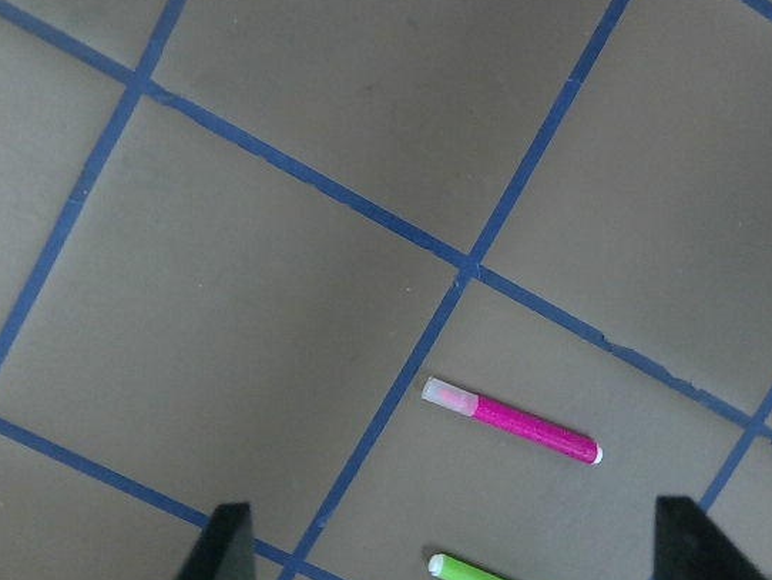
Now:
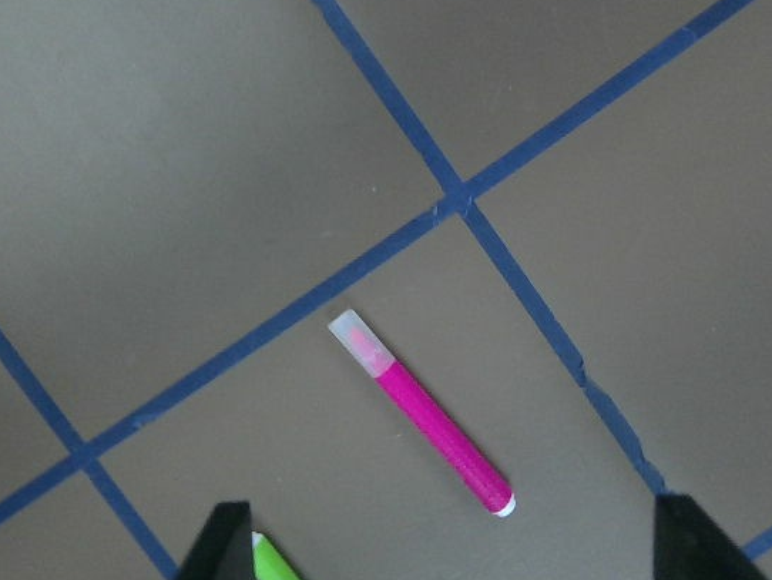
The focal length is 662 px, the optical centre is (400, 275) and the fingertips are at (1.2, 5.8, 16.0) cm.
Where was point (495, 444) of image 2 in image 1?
[570, 417]
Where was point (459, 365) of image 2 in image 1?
[522, 378]
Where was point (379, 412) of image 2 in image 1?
[483, 436]
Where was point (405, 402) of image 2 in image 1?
[498, 422]
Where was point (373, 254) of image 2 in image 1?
[428, 332]
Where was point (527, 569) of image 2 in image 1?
[629, 486]
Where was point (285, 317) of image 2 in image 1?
[388, 403]
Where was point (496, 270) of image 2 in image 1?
[517, 303]
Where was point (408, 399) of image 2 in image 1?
[499, 419]
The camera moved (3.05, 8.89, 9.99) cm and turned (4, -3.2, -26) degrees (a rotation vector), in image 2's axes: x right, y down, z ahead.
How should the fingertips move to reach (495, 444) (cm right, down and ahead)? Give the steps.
In image 1: (570, 417)
Lens distortion: small
Without the rotation = (570, 417) rotated by (-4, 3.2, 26) degrees = (519, 538)
Disparity in y = 538 − 444 = 94 px
Pixels from centre = 538 − 275 = 263 px
Depth = (focal length × move down − pixels from centre × move ahead) / disparity = (662 × 8.89 − 263 × 9.99) / 94 = (5885.18 − 2627.37) / 94 = 3257.81 / 94 = 34.7 cm
Right of the camera = (x − centre x) × depth / focal length = (495 − 400) × 34.7 / 662 = 5.0 cm
Down from the camera = (y − centre y) × depth / focal length = (444 − 275) × 34.7 / 662 = 8.9 cm
From the fingertips = (right, down, depth) − fingertips = (5.0, 8.9, 34.7) − (1.2, 5.8, 16.0) = (3.8, 3.1, 18.7) cm
Between the fingers? no
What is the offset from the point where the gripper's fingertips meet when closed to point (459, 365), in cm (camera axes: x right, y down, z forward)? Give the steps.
In image 1: (522, 378)
Lens distortion: small
Without the rotation = (522, 378) rotated by (-4, 3.2, 26) degrees = (492, 478)
Disparity in y = 478 − 365 = 113 px
Pixels from centre = 478 − 275 = 203 px
Depth = (focal length × move down − pixels from centre × move ahead) / disparity = (662 × 8.89 − 203 × 9.99) / 113 = (5885.18 − 2027.97) / 113 = 3857.21 / 113 = 34.1 cm
Right of the camera = (x − centre x) × depth / focal length = (459 − 400) × 34.1 / 662 = 3.0 cm
Down from the camera = (y − centre y) × depth / focal length = (365 − 275) × 34.1 / 662 = 4.6 cm
From the fingertips = (right, down, depth) − fingertips = (3.0, 4.6, 34.1) − (1.2, 5.8, 16.0) = (1.8, -1.2, 18.1) cm
Between the fingers? no
